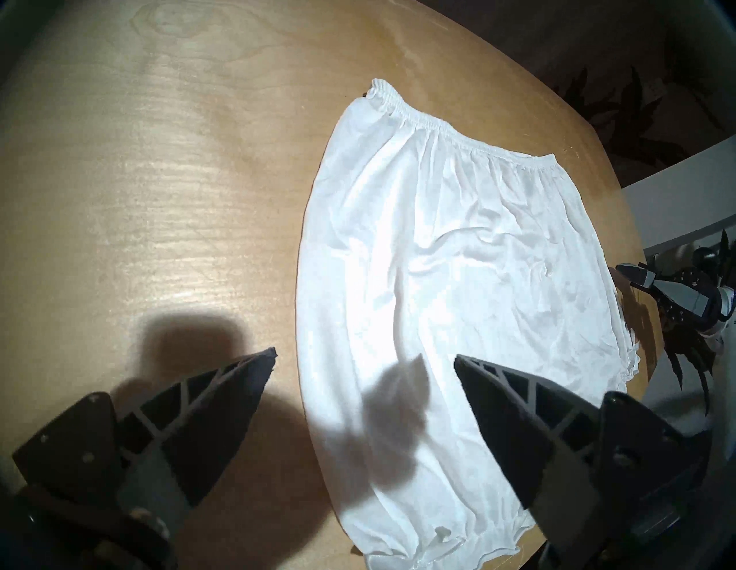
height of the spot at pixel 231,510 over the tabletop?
0.0 cm

